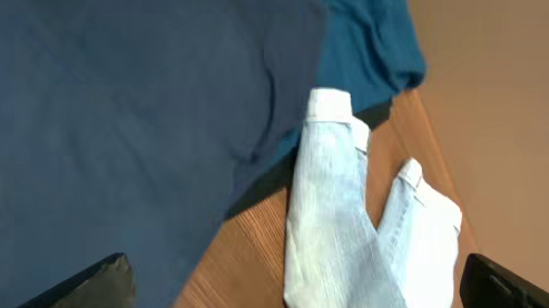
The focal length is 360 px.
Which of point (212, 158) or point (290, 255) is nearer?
point (212, 158)

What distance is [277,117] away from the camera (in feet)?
1.081

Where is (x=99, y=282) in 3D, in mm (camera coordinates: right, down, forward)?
(-39, 29, 83)

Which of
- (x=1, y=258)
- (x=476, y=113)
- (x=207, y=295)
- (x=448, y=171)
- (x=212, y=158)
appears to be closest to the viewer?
(x=1, y=258)

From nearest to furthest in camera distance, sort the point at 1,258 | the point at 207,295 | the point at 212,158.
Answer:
the point at 1,258 → the point at 212,158 → the point at 207,295

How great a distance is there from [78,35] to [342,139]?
25.0cm

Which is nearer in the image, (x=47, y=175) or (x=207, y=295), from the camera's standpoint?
(x=47, y=175)

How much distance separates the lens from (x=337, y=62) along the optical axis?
16.48 inches

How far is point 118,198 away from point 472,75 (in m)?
0.475

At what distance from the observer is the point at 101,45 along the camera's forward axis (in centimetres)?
24.0

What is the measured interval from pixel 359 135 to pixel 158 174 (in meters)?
0.233

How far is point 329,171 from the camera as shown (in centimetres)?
36.4

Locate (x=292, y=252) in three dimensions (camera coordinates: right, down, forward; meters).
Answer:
(0.018, 0.099, 0.363)

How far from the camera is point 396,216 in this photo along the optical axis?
1.591 feet

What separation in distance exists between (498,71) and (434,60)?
0.088m

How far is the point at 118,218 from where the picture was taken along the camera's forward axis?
25.3 cm

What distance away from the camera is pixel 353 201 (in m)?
0.362

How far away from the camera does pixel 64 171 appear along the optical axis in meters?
0.229

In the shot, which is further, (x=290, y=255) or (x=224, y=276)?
(x=290, y=255)

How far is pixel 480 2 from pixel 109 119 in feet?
1.474

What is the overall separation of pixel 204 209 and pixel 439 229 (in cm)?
39.8

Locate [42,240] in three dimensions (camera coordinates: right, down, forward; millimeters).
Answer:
(-137, 51, 224)

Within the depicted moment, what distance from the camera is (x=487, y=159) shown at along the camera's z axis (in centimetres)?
54.6
